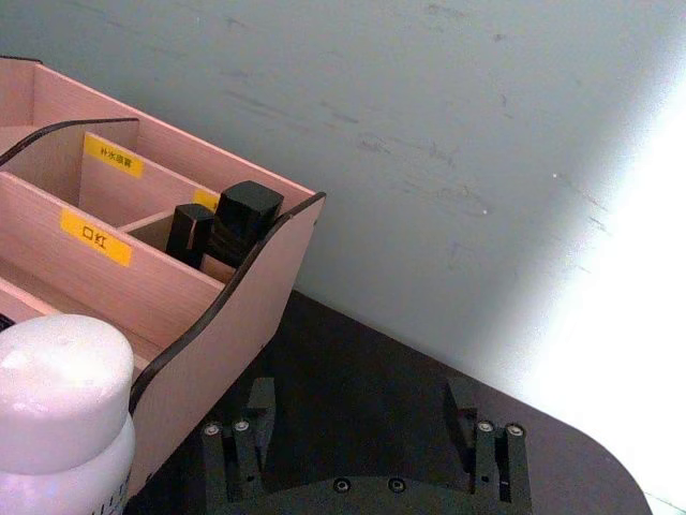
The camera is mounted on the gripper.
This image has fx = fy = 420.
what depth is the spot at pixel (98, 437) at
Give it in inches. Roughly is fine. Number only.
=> 4
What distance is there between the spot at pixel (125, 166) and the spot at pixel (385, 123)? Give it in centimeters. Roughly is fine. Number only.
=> 22
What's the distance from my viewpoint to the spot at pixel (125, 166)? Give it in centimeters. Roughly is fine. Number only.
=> 29
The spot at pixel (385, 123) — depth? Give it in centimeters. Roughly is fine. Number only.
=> 38
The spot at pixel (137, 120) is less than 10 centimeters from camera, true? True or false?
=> False
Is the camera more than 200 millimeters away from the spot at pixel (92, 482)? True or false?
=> False
